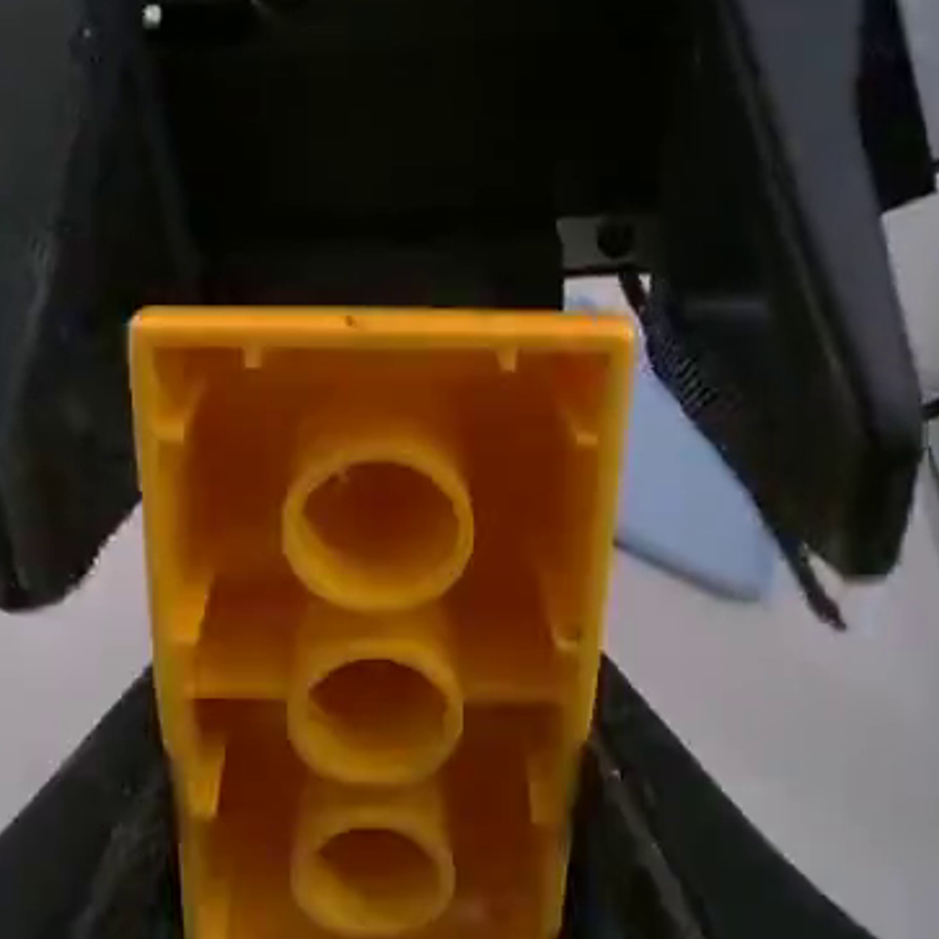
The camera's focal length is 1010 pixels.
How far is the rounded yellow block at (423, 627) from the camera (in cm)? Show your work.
True span ≈ 3.2 cm
Opposite edges: (153, 627), (604, 627)
Apparent span = 604 - 153 = 451 px
Depth = focal length · true span / apparent span = 1010 · 3.2 / 451 = 7.2 cm
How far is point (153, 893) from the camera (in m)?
0.072
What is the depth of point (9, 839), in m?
0.061
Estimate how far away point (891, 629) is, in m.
0.572
